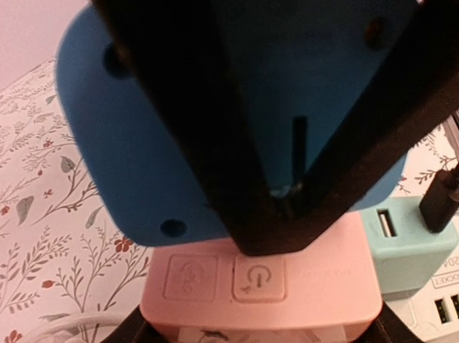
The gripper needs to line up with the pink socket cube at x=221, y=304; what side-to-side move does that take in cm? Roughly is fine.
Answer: left by 1 cm
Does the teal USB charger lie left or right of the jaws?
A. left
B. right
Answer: B
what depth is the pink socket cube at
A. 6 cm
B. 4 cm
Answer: A
